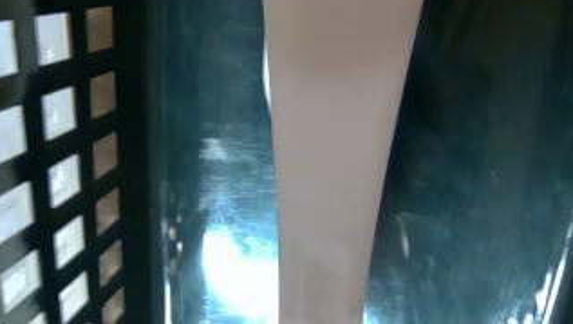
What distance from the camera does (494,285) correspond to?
5.47 inches

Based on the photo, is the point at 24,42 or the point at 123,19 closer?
the point at 24,42

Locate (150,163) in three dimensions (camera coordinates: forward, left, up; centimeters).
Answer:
(14.0, 3.2, -0.1)

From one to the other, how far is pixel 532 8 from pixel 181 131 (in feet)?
0.264

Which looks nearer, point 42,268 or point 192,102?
point 42,268

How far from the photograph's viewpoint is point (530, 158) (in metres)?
0.129

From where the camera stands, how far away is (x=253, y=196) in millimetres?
141

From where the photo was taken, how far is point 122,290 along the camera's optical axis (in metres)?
0.132

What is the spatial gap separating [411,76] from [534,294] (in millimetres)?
61

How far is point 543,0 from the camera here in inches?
4.70

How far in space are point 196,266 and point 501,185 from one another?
0.253 ft

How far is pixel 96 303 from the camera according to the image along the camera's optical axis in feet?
0.397

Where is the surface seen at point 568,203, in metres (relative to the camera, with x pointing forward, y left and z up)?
(0.130, -0.064, -0.009)

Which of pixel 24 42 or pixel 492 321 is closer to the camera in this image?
pixel 24 42

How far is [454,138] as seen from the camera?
130 millimetres

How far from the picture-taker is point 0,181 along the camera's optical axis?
0.088 meters

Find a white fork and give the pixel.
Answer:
[333,107]

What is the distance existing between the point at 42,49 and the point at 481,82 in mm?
86
